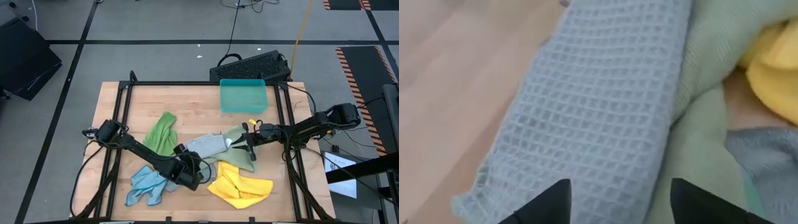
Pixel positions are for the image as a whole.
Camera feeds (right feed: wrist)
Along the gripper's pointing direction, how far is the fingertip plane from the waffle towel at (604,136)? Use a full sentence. Along the gripper's pointing direction, the waffle towel at (604,136) lies ahead of the fingertips by 4.5 cm.
